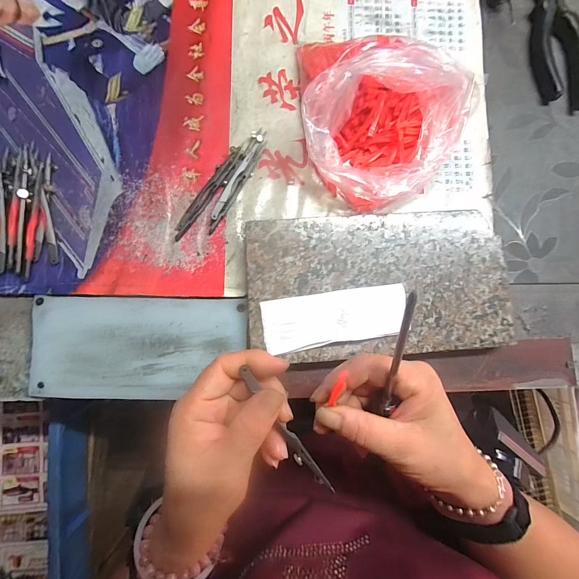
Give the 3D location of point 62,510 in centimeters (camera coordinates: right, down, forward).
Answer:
(-29.0, 28.3, 36.5)

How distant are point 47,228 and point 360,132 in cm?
32.3

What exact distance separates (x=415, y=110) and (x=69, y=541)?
66.0 cm

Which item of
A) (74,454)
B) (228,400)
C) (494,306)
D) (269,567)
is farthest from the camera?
(74,454)

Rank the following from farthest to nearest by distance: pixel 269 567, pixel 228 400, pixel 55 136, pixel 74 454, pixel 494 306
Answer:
pixel 74 454 → pixel 55 136 → pixel 494 306 → pixel 269 567 → pixel 228 400

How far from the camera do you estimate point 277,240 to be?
26.6 centimetres

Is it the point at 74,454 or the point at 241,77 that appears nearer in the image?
the point at 241,77

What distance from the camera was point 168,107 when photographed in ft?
0.977

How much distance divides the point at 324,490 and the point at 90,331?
11.31 inches

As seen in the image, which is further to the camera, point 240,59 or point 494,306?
point 240,59

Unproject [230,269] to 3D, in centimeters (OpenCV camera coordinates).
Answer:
(-5.8, -2.0, 28.4)

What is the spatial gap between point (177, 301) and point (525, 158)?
395mm

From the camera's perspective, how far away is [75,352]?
265 mm

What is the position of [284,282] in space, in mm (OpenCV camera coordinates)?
(-5, -6, 262)

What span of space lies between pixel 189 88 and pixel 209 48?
0.175 ft

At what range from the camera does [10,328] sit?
273mm

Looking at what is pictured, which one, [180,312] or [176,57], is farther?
[176,57]

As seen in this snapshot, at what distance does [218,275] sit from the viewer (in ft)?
0.927

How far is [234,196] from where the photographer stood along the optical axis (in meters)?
0.290

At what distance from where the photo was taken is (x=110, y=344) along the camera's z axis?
10.48 inches

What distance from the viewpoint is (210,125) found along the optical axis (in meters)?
0.299

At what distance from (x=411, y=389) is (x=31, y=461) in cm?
55.6

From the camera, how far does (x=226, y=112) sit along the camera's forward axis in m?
0.302
